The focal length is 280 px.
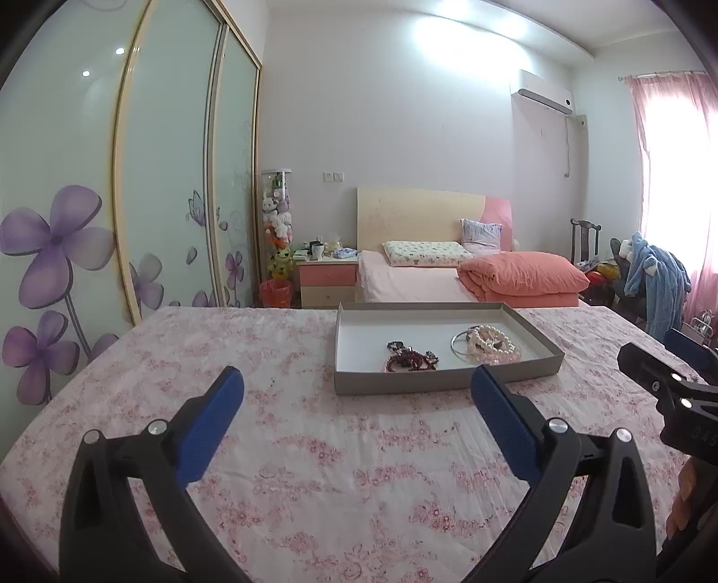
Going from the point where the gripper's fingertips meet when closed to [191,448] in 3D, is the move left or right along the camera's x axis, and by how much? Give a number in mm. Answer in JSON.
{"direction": "left", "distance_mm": 49}

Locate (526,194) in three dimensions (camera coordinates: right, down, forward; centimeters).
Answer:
(173.0, -100.9, 231.9)

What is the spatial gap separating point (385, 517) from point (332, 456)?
0.08 meters

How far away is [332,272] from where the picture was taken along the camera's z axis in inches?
82.56

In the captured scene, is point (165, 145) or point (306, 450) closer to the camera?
point (306, 450)

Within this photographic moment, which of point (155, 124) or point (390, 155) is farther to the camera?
point (390, 155)

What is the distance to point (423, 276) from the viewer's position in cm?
176.3

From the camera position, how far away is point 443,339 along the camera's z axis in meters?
0.43

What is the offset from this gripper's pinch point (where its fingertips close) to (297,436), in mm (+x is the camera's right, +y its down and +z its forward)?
(-60, 108, 113)

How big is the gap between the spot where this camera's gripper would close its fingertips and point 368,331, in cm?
33.0

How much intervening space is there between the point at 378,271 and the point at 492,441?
1630 millimetres

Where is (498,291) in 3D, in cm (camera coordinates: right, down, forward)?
(69.5, -0.5, 124.4)

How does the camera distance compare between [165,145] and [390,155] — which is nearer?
[165,145]

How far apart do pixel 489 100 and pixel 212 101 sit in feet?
7.95

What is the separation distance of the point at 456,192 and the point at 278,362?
2400 mm

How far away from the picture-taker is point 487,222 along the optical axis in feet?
7.58

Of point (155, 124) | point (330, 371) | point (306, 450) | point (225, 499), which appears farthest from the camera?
point (155, 124)

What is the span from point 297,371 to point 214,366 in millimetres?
123

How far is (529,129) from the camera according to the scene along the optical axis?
2089 millimetres

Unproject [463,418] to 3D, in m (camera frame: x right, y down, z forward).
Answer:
(0.116, 0.139, 0.265)

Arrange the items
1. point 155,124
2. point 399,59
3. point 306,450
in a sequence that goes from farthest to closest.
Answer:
point 399,59, point 155,124, point 306,450

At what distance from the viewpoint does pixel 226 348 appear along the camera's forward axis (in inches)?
15.41

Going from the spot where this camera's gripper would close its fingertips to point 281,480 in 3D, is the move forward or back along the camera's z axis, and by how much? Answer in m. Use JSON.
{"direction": "forward", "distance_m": 0.061}

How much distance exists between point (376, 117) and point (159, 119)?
1800 mm

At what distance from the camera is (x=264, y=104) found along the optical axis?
1925 millimetres

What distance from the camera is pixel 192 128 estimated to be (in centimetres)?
107.2

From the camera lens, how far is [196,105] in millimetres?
1038
